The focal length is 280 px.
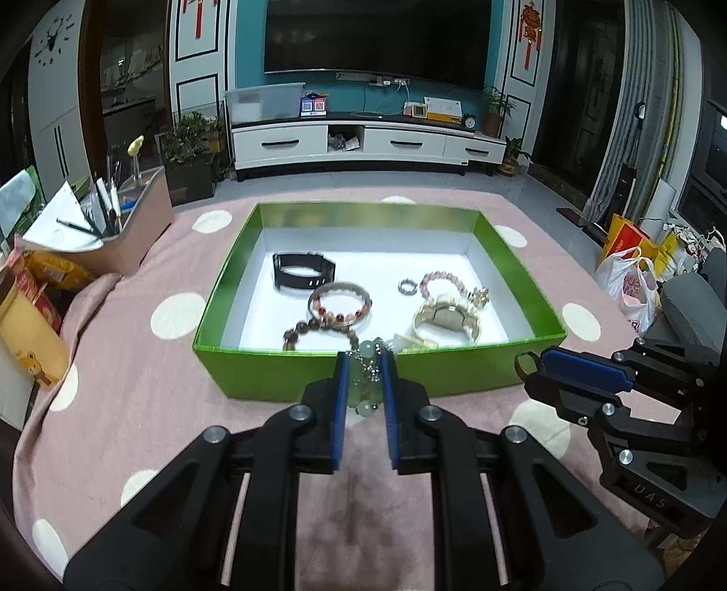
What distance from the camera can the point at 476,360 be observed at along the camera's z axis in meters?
0.180

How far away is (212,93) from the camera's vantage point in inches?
53.91

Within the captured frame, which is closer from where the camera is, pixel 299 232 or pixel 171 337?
pixel 171 337

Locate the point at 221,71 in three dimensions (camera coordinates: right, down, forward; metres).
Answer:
(-0.965, -1.474, 1.281)

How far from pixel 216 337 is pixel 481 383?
0.706 feet

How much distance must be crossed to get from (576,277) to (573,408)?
386 millimetres

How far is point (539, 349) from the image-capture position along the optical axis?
18.3 cm

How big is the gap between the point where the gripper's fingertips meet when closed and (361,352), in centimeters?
0.5

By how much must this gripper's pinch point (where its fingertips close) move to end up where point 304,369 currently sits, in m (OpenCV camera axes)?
(-0.037, 0.016, 0.038)

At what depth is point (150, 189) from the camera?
32.1 centimetres

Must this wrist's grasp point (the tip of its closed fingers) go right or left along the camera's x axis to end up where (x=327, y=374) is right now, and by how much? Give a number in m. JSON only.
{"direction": "left", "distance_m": 0.023}

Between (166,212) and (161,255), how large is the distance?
0.346 ft

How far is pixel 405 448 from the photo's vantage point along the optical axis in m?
0.069

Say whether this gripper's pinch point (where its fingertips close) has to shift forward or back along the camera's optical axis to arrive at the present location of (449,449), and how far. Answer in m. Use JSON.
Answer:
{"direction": "back", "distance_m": 0.067}

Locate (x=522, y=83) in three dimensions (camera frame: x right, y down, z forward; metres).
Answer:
(1.462, -1.880, 1.730)

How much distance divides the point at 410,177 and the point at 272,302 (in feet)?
5.834

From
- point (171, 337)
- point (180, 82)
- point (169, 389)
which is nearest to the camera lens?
point (169, 389)

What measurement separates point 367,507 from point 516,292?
0.776 ft

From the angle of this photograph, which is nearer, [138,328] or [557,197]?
[138,328]

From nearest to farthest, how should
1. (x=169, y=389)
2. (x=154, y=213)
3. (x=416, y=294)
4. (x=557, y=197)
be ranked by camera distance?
(x=169, y=389) < (x=416, y=294) < (x=154, y=213) < (x=557, y=197)

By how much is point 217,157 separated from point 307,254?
5.661 feet

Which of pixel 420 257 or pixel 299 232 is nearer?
pixel 299 232

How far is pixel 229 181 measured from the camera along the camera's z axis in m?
1.645

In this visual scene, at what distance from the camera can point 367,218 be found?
0.326 meters

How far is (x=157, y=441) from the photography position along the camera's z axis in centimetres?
15.8

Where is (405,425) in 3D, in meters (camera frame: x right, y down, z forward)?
(0.013, 0.042, 0.077)

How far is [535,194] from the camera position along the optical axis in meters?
1.968
